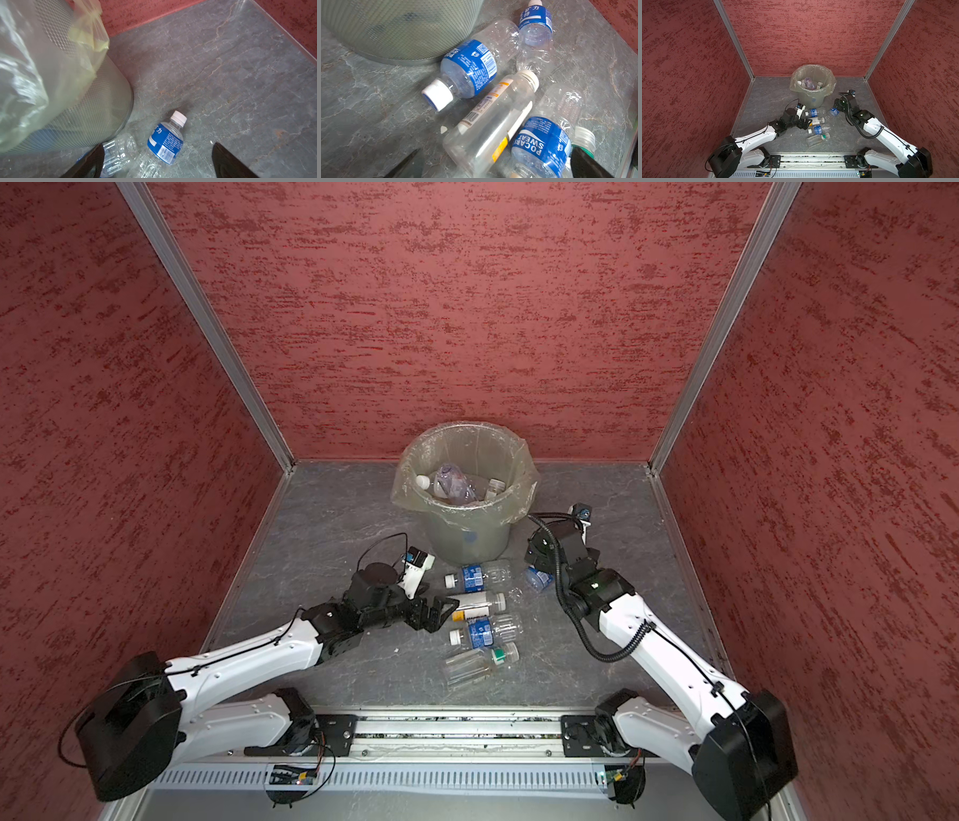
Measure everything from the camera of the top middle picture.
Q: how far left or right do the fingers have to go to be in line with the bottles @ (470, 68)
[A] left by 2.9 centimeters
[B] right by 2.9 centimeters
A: A
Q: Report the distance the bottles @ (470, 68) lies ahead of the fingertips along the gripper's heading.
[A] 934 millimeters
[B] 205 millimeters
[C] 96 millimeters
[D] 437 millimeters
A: C
